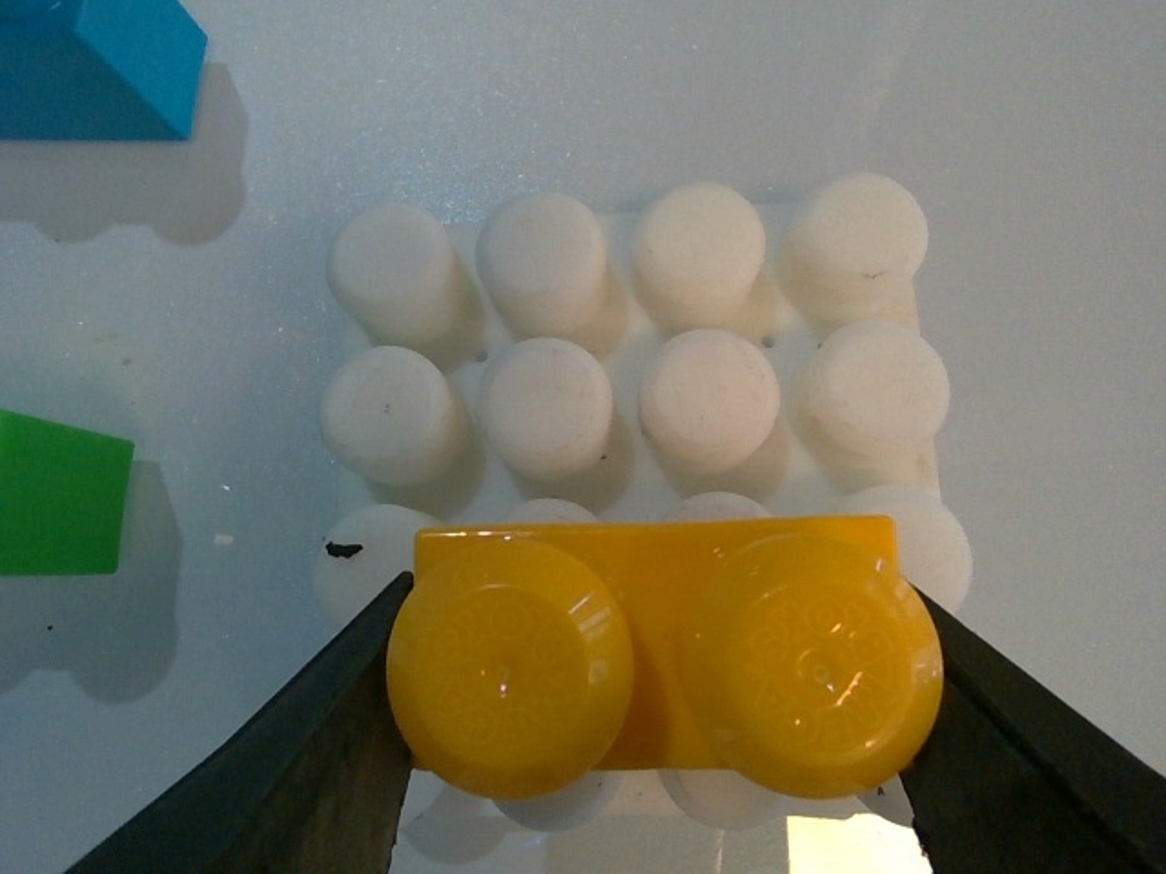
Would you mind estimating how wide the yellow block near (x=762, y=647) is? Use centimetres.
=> about 2.8 cm
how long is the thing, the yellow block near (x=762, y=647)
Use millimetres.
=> about 56 mm
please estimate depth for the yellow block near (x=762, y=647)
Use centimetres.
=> about 7.1 cm
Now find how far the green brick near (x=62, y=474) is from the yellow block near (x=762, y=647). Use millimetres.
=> about 145 mm
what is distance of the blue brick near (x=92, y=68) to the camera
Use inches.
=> about 6.3 in
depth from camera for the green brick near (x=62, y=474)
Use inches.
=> about 5.8 in
